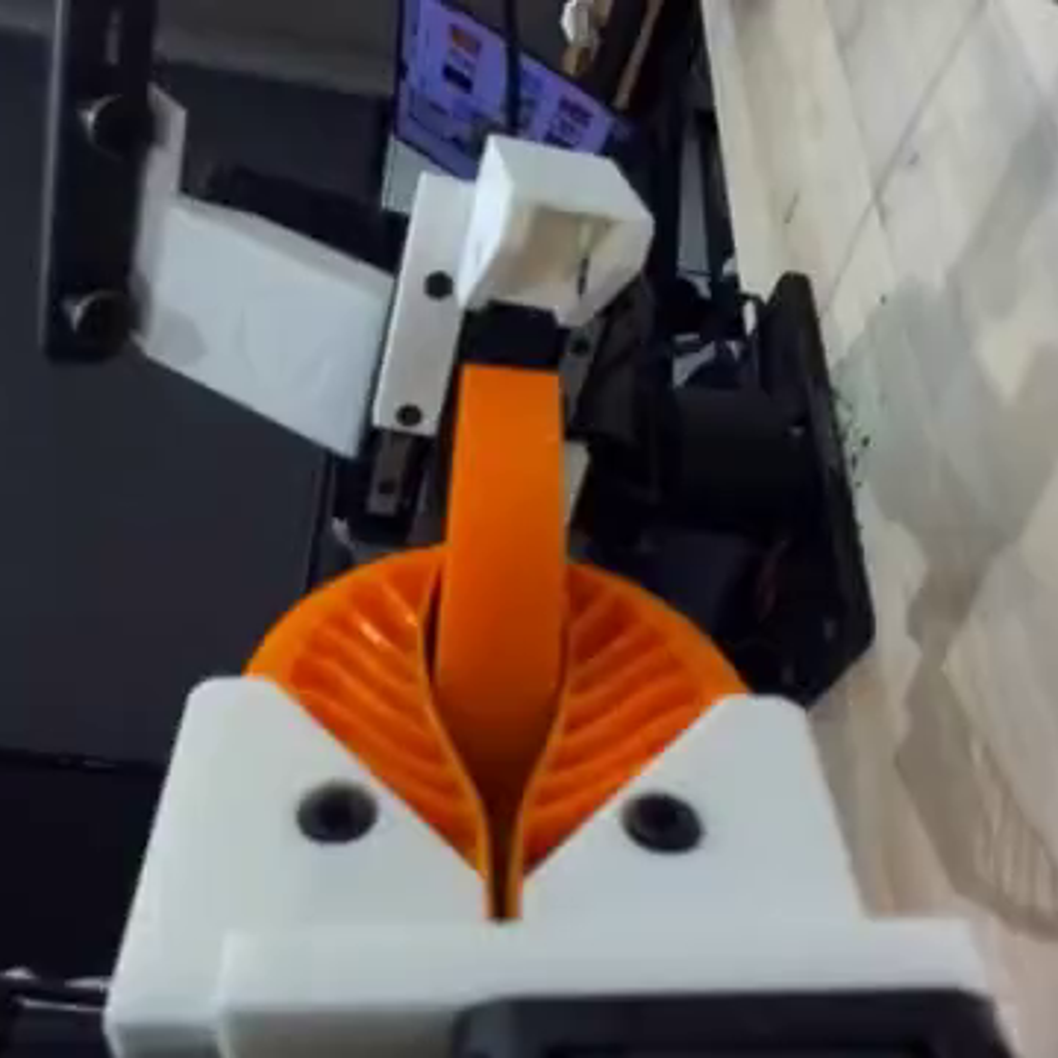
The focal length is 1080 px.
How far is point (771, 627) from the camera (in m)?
0.48
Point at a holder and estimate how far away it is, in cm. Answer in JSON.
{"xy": [559, 218], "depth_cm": 25.3}
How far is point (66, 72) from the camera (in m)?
0.33
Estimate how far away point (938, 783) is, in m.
0.35
